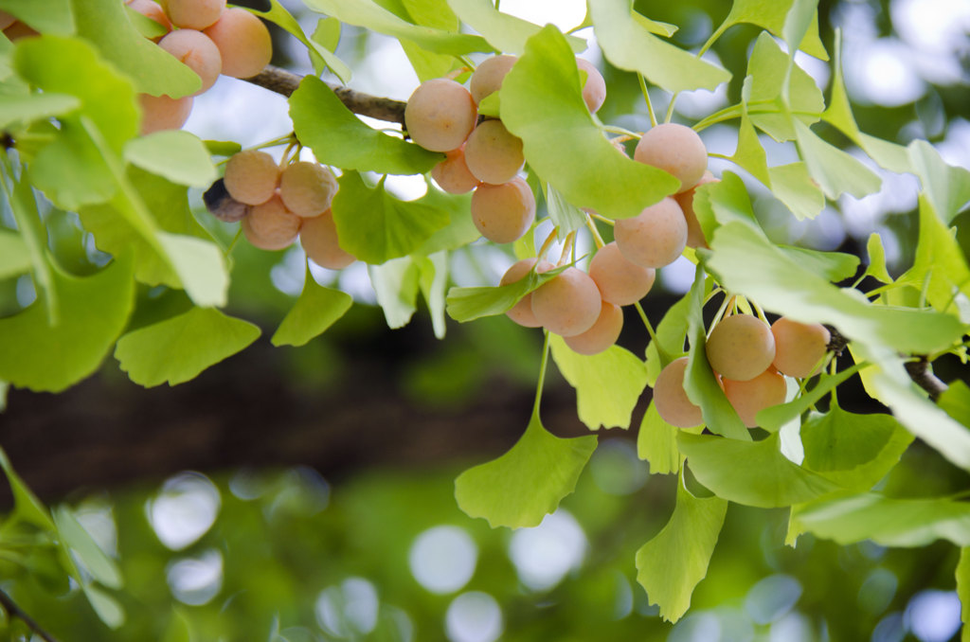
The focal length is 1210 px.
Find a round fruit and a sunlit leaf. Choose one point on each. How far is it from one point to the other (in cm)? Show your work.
Round fruit: pixel (674, 152), depth: about 38.8 cm
Sunlit leaf: pixel (571, 133), depth: about 37.6 cm
Difference across the image: about 3.4 cm
Depth difference = 38.8 - 37.6 = 1.2 cm
Total distance = sqrt(difference across the image^2 + depth difference^2) = sqrt(3.4^2 + 1.2^2) = 3.6 cm
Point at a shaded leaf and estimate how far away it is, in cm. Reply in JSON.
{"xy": [182, 347], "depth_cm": 47.3}
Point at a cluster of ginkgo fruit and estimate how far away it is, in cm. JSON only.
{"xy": [482, 146], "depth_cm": 39.9}
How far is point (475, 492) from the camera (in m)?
0.468
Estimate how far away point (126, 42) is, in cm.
38.1
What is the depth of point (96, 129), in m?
0.309
